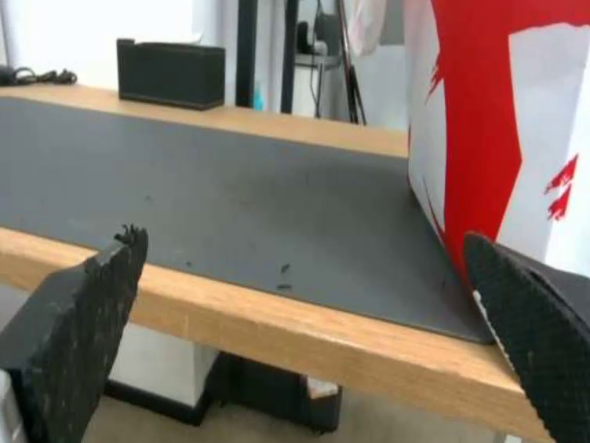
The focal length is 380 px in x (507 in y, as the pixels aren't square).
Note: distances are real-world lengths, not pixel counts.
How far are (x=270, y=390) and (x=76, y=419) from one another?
1.242m

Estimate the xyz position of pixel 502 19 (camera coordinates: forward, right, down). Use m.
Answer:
(0.218, 0.113, -0.082)

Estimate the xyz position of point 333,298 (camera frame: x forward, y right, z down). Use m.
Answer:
(0.283, 0.028, 0.043)

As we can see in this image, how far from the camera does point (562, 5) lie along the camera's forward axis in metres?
0.191

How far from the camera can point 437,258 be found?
1.146 ft

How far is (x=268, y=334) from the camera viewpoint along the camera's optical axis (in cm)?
26.3

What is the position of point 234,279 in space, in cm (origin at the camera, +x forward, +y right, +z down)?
(29.1, -4.7, 3.3)

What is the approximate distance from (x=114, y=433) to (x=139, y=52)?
84.8 cm

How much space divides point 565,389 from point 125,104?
86.3cm

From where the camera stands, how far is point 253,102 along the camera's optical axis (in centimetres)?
115.9

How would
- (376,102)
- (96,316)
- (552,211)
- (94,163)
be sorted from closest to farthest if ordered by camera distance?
(96,316), (552,211), (94,163), (376,102)

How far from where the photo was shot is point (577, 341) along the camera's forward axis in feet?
0.276

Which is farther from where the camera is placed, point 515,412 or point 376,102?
point 376,102

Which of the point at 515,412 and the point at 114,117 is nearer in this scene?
the point at 515,412

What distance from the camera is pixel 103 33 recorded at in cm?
95.9

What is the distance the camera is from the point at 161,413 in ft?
3.939

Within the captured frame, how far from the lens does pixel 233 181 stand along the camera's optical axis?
1.494ft

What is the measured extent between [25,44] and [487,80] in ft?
3.874

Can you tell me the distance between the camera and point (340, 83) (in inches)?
115.87

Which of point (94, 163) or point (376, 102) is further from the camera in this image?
point (376, 102)

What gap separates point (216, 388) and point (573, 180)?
46.78 inches

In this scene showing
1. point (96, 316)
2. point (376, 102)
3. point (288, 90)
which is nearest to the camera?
point (96, 316)

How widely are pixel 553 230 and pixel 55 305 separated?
22.5 centimetres
